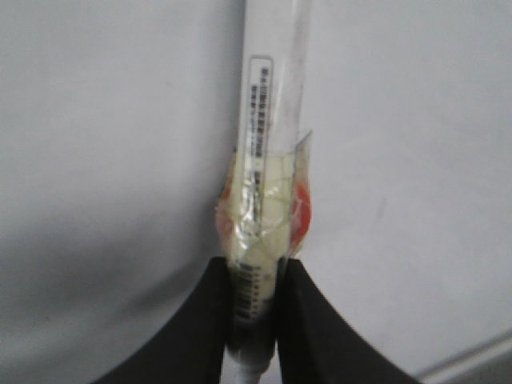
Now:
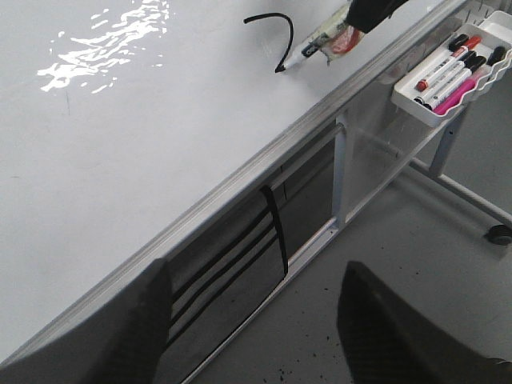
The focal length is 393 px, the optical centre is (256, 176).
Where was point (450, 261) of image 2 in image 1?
out of view
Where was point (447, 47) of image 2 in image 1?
out of view
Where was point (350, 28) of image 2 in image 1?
moved
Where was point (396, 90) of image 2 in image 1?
out of view
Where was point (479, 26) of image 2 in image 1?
out of view
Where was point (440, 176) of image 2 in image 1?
out of view
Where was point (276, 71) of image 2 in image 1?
out of view
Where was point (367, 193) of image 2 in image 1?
out of view
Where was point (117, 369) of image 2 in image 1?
on the gripper
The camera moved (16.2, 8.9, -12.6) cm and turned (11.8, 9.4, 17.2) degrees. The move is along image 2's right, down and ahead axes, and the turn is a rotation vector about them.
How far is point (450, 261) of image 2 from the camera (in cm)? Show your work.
Match in image 1: out of view, so can't triangulate
Depth ≈ 114.0 cm
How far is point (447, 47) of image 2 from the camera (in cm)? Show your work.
Match in image 1: out of view, so can't triangulate
Depth ≈ 62.2 cm
